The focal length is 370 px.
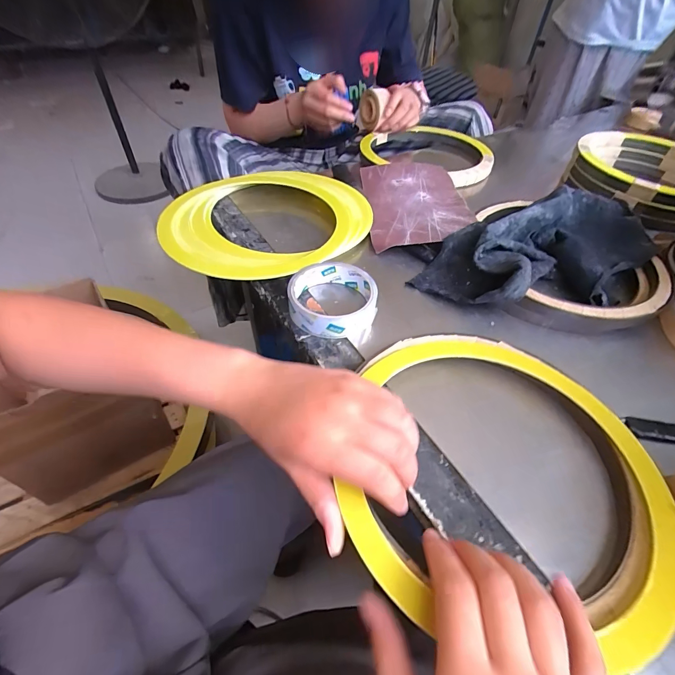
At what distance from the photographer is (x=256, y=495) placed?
465 mm

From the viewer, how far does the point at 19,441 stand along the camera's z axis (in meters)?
0.668

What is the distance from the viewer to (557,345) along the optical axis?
1.242 ft

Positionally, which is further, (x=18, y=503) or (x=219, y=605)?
(x=18, y=503)

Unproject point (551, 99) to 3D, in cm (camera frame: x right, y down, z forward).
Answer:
(64.3, -71.6, 110.2)

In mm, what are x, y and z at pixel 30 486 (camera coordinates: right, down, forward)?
(-648, 315, 774)

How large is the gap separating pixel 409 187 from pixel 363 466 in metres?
0.453

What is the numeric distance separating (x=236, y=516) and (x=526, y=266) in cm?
43.6

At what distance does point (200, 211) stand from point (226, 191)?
0.089 m

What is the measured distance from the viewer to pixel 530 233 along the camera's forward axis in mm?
425

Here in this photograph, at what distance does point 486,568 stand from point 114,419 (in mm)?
764

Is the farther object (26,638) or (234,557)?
(234,557)

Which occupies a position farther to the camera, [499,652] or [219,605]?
[219,605]

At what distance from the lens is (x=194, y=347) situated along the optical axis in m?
0.293

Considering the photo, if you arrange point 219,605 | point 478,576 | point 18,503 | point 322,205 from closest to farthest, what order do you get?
point 478,576 → point 219,605 → point 322,205 → point 18,503

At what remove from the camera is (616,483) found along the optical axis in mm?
266

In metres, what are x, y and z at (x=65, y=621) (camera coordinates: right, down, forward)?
(-0.214, 0.223, 0.288)

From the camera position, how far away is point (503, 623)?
169mm

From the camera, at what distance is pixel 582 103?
1091mm

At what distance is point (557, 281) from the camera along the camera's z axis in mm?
431

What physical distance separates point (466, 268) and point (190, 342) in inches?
11.95

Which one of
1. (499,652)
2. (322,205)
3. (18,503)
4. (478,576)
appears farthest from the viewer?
(18,503)

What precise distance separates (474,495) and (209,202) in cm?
43.6
